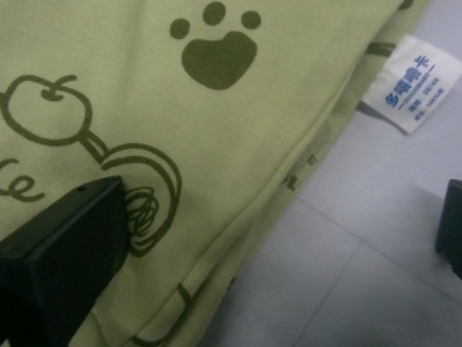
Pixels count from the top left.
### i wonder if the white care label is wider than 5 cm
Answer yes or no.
no

